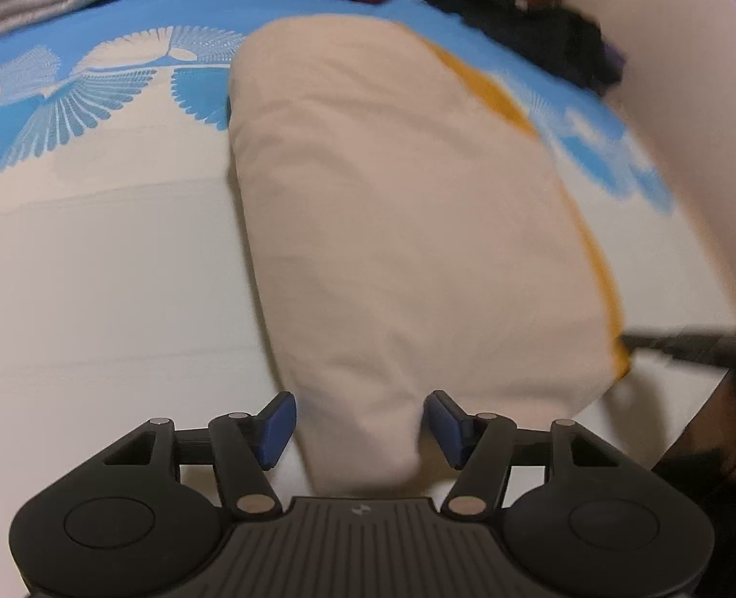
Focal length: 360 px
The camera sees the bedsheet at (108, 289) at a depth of 17cm.
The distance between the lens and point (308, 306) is 14cm.
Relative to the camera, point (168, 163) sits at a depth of 23cm.
